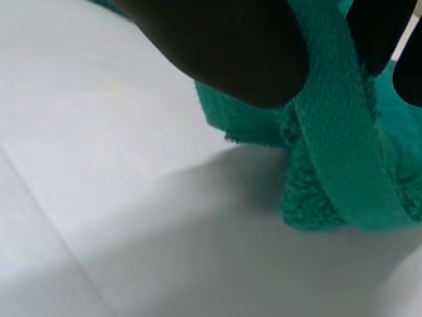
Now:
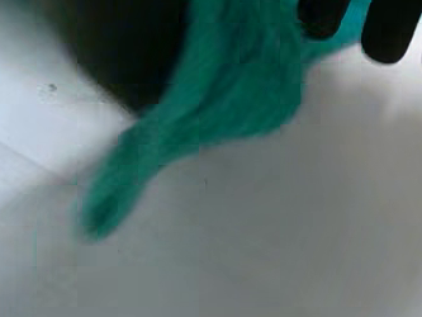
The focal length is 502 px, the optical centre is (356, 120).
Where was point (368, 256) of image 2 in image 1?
out of view
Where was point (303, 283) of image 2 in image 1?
out of view
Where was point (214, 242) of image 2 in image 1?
out of view
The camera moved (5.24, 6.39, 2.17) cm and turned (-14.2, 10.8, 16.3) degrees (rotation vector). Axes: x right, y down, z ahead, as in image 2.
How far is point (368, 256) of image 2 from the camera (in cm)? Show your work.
In image 1: out of view, so can't triangulate
Estimated depth ~ 13.2 cm
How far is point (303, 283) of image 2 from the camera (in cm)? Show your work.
In image 1: out of view, so can't triangulate
Estimated depth ~ 11.8 cm
